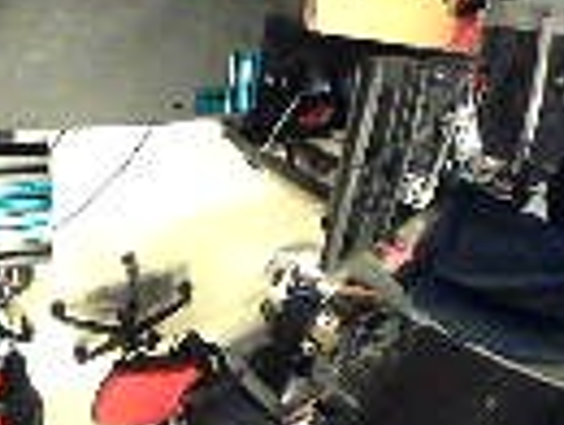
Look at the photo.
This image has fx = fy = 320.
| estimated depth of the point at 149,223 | 1504 millimeters |
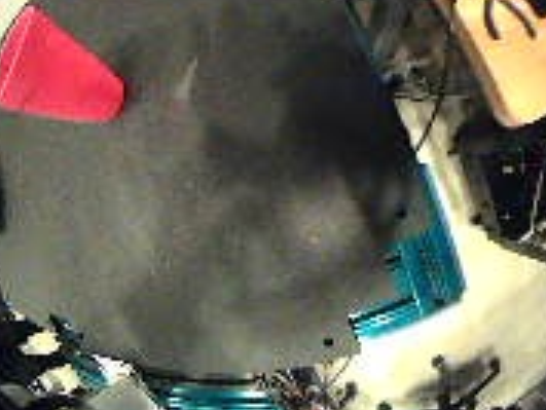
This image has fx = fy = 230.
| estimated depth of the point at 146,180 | 224 millimeters |
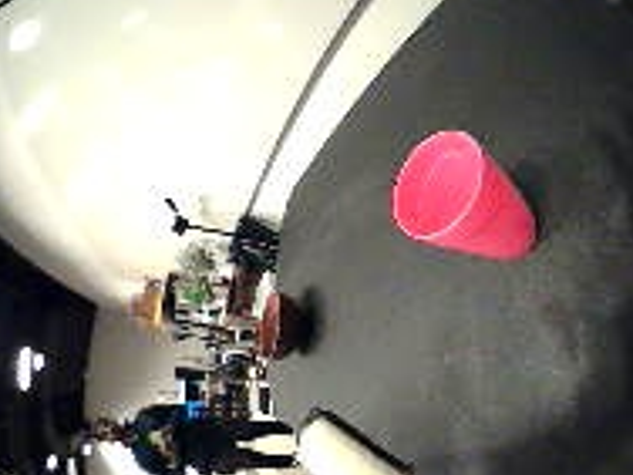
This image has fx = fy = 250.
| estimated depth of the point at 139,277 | 2617 millimeters |
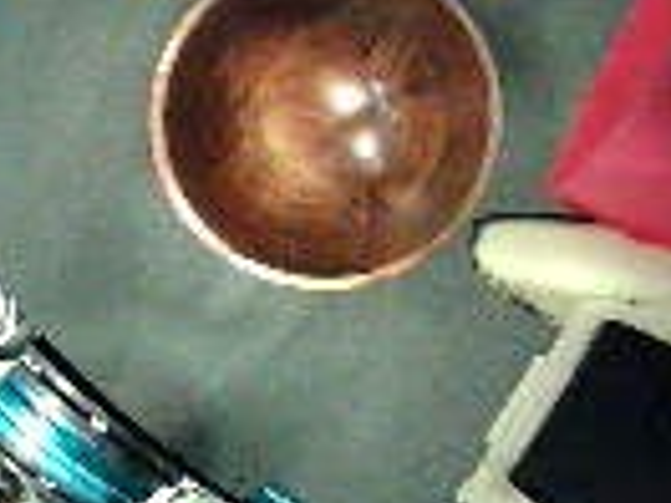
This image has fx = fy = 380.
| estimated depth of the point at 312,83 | 260 millimeters |
